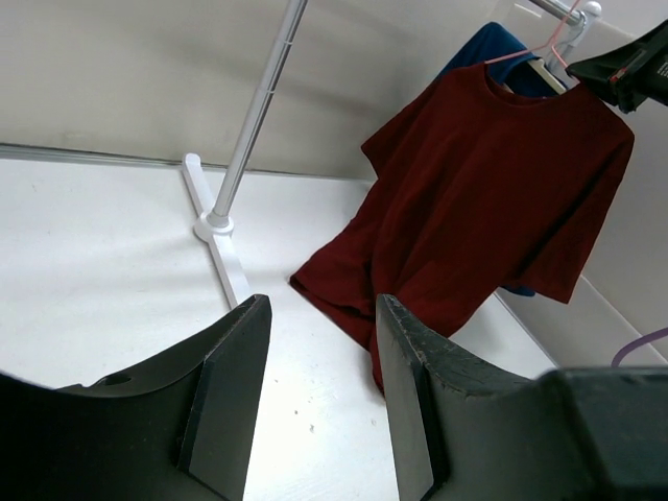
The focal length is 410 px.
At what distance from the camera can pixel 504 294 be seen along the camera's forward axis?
0.935 metres

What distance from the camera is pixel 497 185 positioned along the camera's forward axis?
2.012ft

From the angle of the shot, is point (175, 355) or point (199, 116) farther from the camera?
point (199, 116)

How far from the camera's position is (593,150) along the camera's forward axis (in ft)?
1.745

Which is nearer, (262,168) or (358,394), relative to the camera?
(358,394)

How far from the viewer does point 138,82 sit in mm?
644

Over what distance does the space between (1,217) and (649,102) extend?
3.342ft

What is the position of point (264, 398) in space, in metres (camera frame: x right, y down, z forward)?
(-0.088, 0.173, 0.496)

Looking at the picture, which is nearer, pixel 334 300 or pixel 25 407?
pixel 25 407

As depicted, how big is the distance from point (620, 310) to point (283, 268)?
2.092 feet

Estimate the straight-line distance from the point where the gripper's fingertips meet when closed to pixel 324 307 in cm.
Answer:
50.5

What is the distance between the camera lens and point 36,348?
425 mm

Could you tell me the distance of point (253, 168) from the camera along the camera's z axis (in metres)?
0.882

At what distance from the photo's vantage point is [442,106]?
0.733 meters

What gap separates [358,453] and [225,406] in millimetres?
458

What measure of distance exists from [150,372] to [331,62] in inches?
32.37

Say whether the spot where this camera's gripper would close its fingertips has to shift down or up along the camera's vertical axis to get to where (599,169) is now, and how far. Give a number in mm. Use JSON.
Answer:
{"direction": "up", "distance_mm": 130}

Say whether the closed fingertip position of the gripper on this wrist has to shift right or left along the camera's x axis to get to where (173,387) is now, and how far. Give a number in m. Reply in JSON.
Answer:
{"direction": "left", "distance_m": 0.020}

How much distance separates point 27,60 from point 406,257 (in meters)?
0.632

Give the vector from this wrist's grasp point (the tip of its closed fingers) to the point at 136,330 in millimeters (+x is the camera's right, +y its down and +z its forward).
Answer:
(-235, 72, 337)

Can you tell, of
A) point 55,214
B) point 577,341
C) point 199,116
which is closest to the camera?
point 55,214

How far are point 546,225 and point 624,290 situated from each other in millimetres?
323

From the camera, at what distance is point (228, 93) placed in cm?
73.3

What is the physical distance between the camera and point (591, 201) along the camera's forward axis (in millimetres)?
539

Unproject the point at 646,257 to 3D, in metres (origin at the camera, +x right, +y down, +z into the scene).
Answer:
(0.559, 0.002, 0.729)

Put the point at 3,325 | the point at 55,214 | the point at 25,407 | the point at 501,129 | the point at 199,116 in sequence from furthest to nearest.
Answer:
1. the point at 199,116
2. the point at 501,129
3. the point at 55,214
4. the point at 3,325
5. the point at 25,407

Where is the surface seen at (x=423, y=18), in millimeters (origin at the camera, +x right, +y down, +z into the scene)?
(176, -486, 826)
